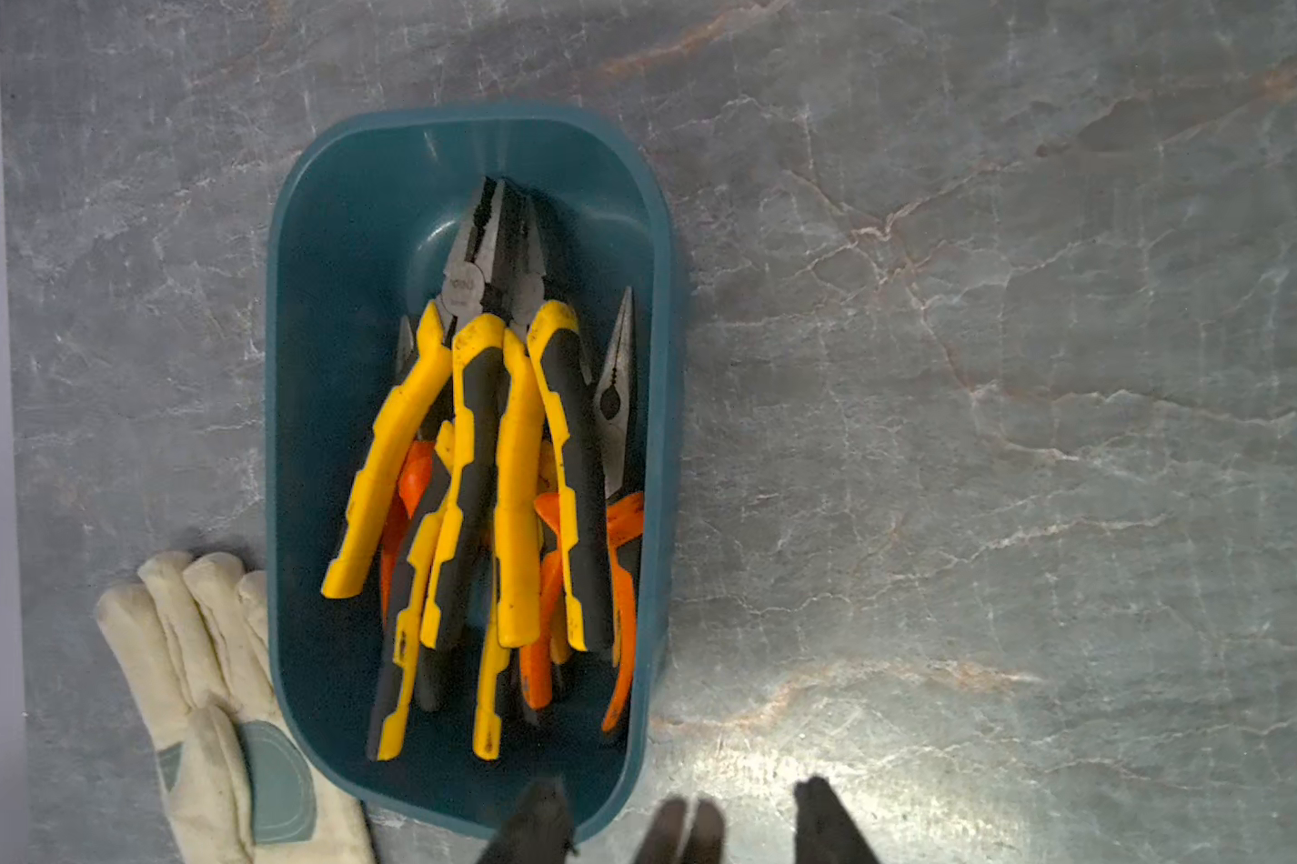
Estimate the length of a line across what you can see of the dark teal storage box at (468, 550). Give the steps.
Physical size ≈ 24.8 cm
Opposite edges: (459, 831), (483, 106)
Size in the image = √((483 − 459)² + (831 − 106)²) = 725 px
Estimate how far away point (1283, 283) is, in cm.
19.9
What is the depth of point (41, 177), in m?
0.369
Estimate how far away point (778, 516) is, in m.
0.253
